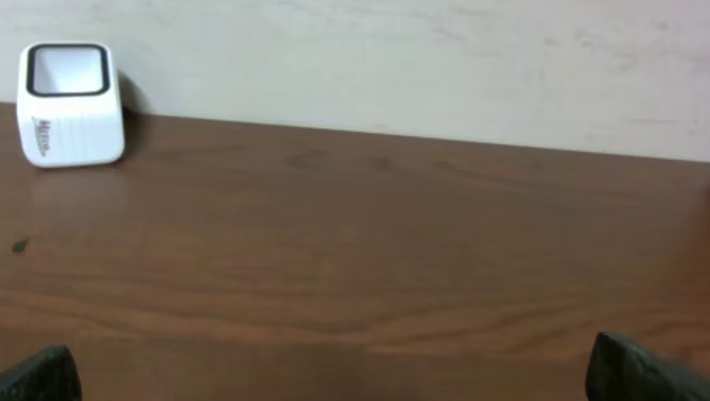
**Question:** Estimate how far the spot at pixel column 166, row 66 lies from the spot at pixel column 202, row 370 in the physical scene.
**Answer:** It comes to 0.385 meters.

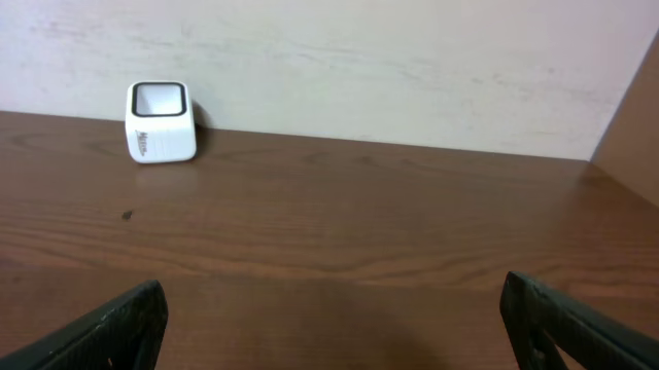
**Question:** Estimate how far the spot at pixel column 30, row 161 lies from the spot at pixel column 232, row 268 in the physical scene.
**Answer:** It comes to 0.352 meters.

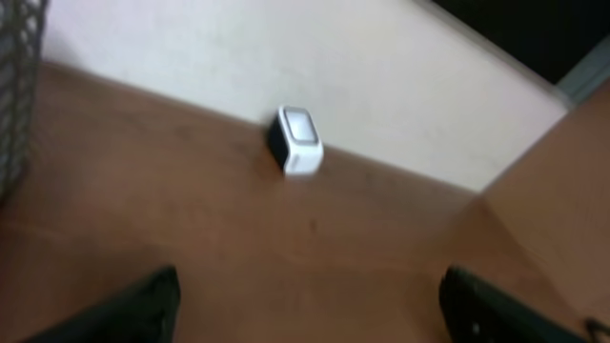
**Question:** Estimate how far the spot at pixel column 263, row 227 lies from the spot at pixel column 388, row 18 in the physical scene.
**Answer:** It comes to 0.455 meters.

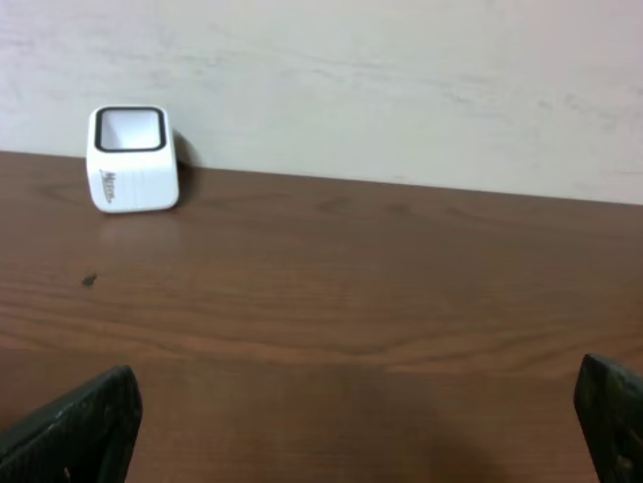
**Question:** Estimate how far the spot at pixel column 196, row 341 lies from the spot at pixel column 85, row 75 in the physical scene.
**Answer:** It comes to 0.410 meters.

